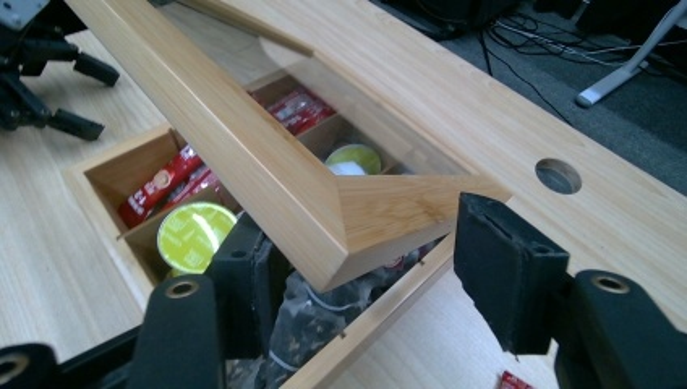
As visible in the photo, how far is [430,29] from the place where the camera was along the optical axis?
167.3 centimetres

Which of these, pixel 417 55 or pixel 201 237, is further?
pixel 417 55

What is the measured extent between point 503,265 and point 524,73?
178.3 cm

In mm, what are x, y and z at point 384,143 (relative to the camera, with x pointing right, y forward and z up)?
(36, 298, 44)

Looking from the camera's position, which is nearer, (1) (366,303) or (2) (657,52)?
(1) (366,303)

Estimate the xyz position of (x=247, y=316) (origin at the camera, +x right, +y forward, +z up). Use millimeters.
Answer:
(-19, 71, -25)

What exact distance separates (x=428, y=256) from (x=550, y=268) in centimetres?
16.6

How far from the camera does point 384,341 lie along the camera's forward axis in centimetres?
27.1

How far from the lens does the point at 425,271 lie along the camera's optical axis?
0.745 ft

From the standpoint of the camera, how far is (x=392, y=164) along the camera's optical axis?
292 millimetres

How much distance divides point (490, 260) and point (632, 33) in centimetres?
231.4

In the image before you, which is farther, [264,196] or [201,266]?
[201,266]

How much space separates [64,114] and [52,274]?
15.3 cm

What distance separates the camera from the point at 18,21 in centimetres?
31.8

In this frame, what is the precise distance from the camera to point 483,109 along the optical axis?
1.421 feet

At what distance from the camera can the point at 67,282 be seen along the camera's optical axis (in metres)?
0.279

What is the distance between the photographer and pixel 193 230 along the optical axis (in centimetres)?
23.5
